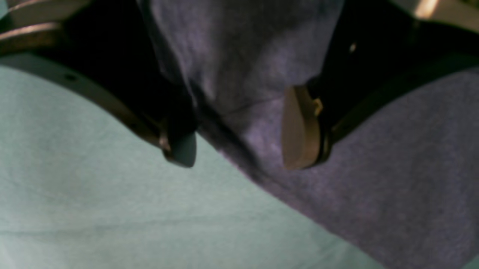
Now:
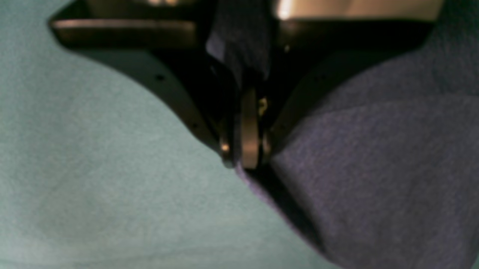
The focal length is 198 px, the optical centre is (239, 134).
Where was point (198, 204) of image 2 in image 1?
[207, 176]
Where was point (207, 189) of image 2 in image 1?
[216, 161]
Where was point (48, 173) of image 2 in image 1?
[76, 143]
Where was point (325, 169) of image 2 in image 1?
hidden
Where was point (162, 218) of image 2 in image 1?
[175, 187]
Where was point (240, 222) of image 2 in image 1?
[246, 193]
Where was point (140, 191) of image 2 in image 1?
[156, 162]
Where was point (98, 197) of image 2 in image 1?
[120, 166]
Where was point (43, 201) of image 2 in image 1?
[70, 170]
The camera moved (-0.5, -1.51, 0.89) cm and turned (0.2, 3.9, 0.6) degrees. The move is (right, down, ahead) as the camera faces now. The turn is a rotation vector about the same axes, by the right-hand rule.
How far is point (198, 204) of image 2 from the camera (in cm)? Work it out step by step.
In image 1: (207, 176)
Lens distortion: small
With the camera's turn undone = (207, 176) rotated by (-0.2, -3.9, -0.6) degrees = (193, 178)
Disparity in y = 178 - 204 = -26 px
Pixels from centre = 178 - 134 = 44 px
Depth = (focal length * move down - pixels from centre * move ahead) / disparity = (198 * (-1.51) - 44 * 0.89) / (-26) = (-298.98 - 39.16) / (-26) = -338.14 / (-26) = 13.0 cm
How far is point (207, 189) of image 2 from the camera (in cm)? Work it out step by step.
In image 1: (216, 161)
Lens distortion: small
With the camera's turn undone = (216, 161) rotated by (-0.2, -3.9, -0.6) degrees = (202, 162)
Disparity in y = 162 - 189 = -27 px
Pixels from centre = 162 - 134 = 28 px
Depth = (focal length * move down - pixels from centre * move ahead) / disparity = (198 * (-1.51) - 28 * 0.89) / (-27) = (-298.98 - 24.92) / (-27) = -323.9 / (-27) = 12.0 cm
